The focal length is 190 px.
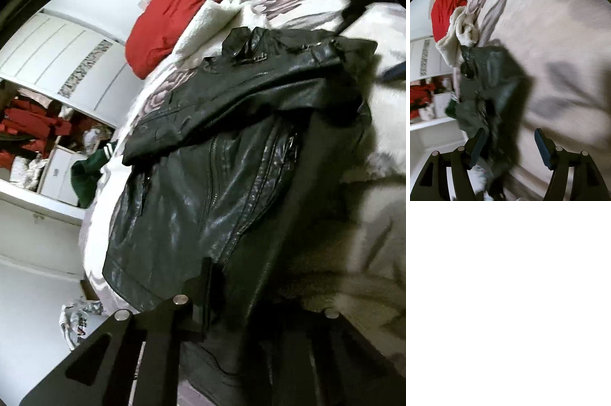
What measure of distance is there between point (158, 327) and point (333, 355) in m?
0.067

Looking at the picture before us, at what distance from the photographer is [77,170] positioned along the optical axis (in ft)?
2.317

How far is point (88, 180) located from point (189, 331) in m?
0.860

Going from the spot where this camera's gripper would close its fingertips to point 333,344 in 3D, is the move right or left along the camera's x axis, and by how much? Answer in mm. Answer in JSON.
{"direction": "right", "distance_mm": 34}

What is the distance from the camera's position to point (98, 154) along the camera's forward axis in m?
0.738

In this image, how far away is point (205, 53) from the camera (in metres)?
0.375

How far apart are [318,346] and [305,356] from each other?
0.017m

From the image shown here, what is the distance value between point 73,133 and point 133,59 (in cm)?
90.5

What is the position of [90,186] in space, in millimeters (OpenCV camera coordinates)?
(-506, -79, 761)

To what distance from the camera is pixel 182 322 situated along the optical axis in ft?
0.236

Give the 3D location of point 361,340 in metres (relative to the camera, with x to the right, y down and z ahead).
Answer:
(0.058, 0.051, 0.038)

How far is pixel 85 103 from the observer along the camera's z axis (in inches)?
54.11

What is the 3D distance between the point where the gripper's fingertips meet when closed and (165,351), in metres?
0.083

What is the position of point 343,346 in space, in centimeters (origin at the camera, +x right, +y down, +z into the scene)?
(5.0, 5.2, 4.0)

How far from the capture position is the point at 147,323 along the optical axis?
0.222 ft

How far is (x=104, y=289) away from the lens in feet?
1.190

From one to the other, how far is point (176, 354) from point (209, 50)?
1.752ft

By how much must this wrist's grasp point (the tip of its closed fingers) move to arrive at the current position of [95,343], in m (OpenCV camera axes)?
(-0.055, 0.010, -0.078)

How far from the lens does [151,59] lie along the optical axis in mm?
880

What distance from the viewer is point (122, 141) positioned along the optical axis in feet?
2.044
